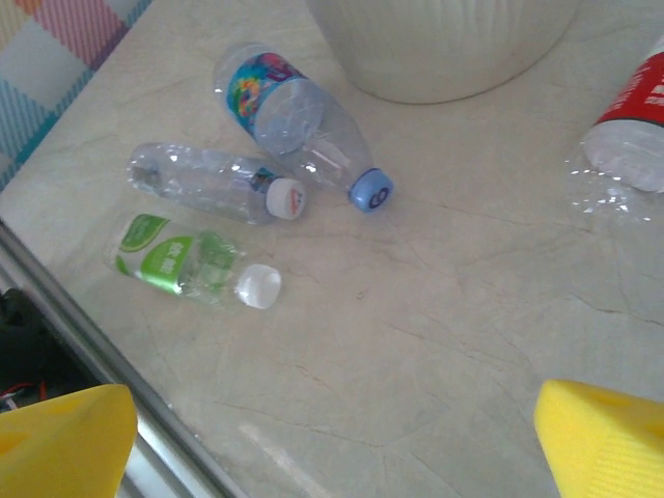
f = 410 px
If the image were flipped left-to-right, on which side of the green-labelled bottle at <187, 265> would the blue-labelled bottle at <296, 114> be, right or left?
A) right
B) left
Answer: B) left
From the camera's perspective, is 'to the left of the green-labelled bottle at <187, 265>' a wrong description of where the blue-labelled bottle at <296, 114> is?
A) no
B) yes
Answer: B) yes
